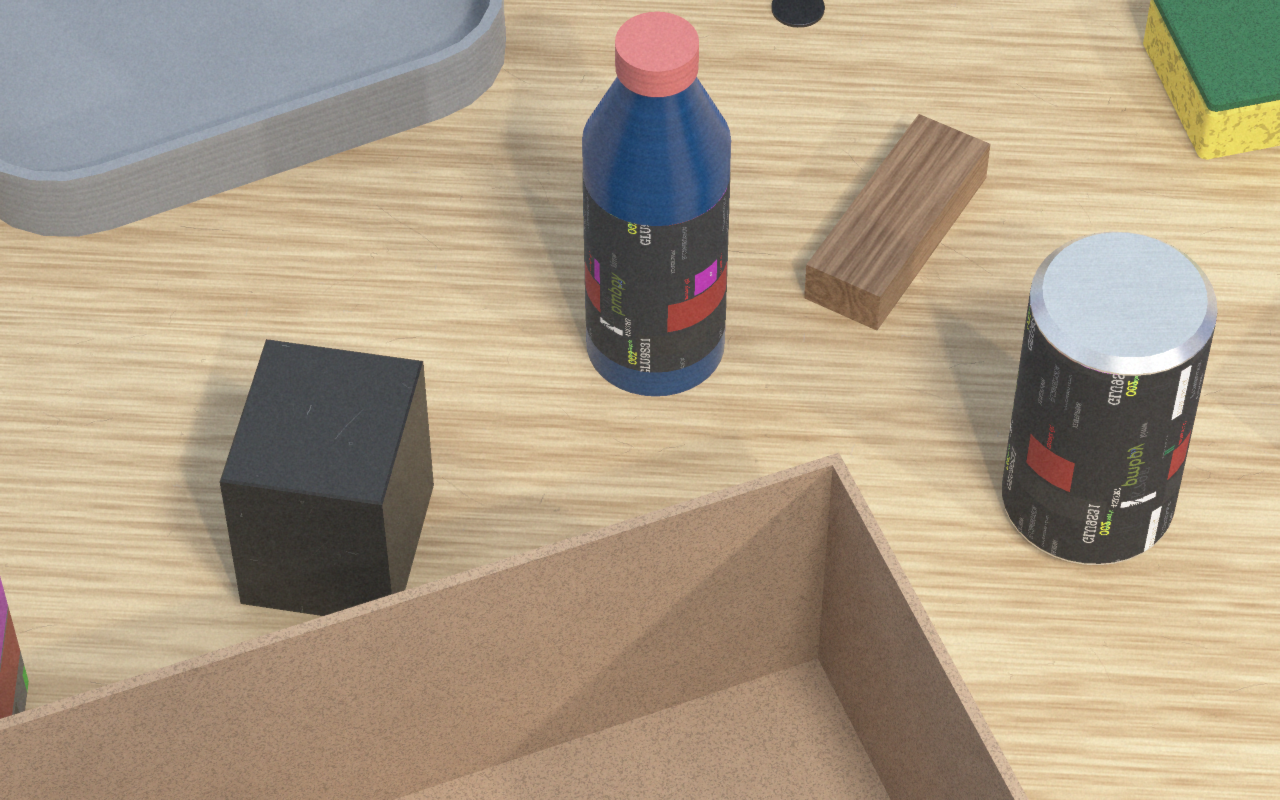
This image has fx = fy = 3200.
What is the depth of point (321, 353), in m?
1.168
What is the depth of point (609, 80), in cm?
136.1
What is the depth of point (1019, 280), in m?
1.291
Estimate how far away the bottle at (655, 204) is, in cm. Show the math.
Physical span ≈ 5.4 cm
Opposite edges: (583, 204), (729, 204)
Span in the image = 729 - 583 = 146 px
Distance from the camera = focal length × physical span / span in the image = 3200 × 5.4 / 146 = 118.4 cm
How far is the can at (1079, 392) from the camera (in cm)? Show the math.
Physical span ≈ 6.5 cm
Opposite edges: (1017, 380), (1195, 416)
Span in the image = √((1195 - 1017)² + (416 - 380)²) = 182 px
Distance from the camera = focal length × physical span / span in the image = 3200 × 6.5 / 182 = 114.3 cm
